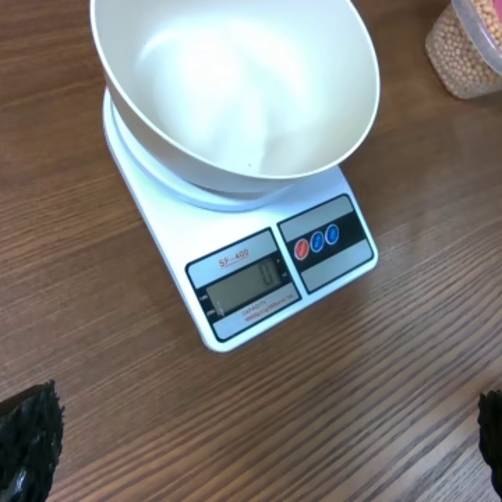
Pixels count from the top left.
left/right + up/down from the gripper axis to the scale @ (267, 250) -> 0.9 centimeters to the left, 6.3 centimeters down
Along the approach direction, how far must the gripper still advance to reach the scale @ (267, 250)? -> approx. 20.8 centimeters
